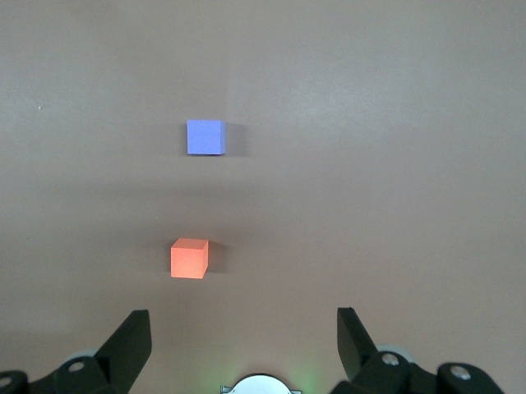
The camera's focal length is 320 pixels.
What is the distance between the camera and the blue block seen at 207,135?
approx. 0.565 m
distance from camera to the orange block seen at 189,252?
approx. 0.609 m
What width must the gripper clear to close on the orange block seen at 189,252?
approx. 0.069 m
